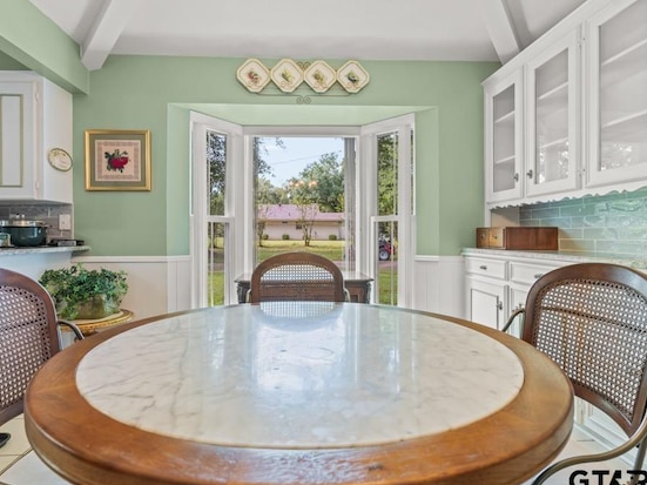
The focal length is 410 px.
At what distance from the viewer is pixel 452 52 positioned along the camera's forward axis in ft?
10.5

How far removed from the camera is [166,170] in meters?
3.13

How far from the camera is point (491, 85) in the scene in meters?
3.18

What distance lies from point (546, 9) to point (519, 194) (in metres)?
1.20

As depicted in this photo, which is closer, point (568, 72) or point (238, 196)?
point (568, 72)

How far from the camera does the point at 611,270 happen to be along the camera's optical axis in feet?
3.75

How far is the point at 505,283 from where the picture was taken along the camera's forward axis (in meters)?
2.64

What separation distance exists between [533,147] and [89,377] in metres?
2.76

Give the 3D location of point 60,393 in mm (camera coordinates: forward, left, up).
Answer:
(670, 442, -254)

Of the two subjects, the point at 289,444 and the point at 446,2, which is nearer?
the point at 289,444

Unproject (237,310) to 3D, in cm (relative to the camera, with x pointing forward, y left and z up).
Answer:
(144, 31, -24)

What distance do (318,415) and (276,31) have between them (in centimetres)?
297

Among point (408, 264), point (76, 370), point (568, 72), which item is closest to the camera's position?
point (76, 370)

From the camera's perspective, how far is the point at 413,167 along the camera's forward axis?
11.3 feet

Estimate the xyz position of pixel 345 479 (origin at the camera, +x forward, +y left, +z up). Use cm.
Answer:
(45, -2, -26)

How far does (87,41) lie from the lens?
287cm

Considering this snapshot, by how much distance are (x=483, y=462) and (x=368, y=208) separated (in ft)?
10.7

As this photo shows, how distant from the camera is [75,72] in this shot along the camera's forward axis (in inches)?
113

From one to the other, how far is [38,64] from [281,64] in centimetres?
162

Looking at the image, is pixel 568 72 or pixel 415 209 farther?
pixel 415 209

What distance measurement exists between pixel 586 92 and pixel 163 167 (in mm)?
2789

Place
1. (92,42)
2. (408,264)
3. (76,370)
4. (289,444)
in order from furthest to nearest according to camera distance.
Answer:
(408,264)
(92,42)
(76,370)
(289,444)

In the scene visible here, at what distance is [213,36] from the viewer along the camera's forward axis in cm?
297
